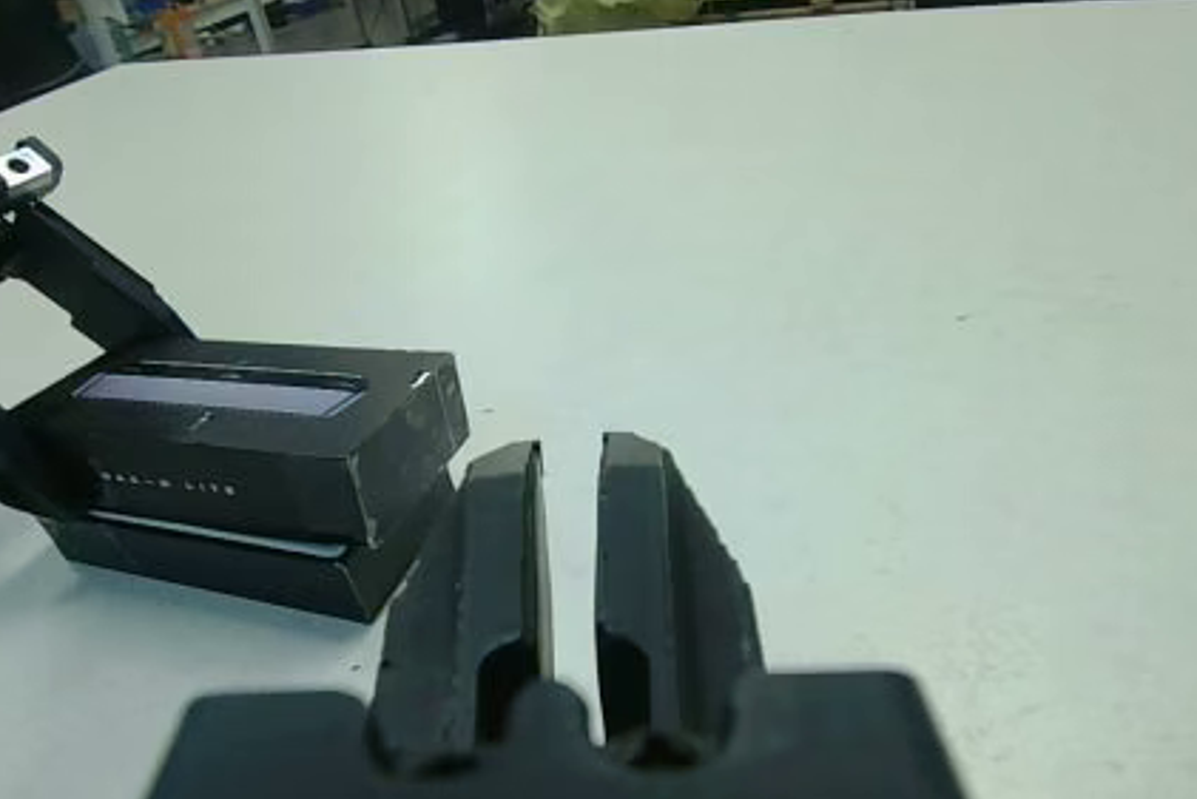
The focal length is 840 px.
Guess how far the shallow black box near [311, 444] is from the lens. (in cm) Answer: 19 centimetres.
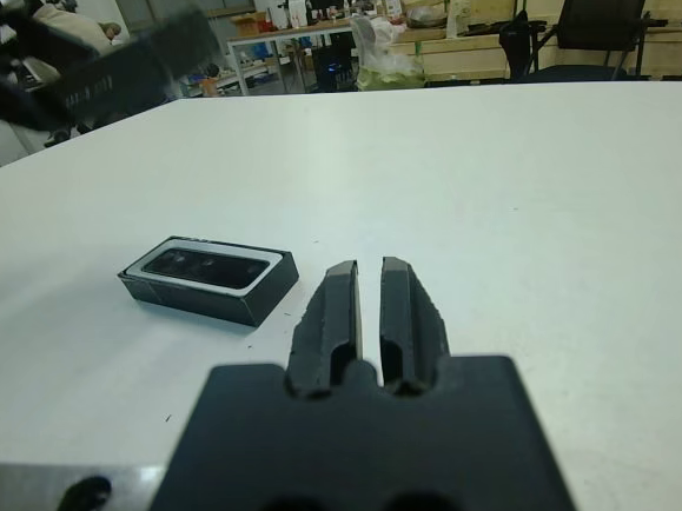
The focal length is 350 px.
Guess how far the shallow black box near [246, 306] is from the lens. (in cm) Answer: 20 centimetres.
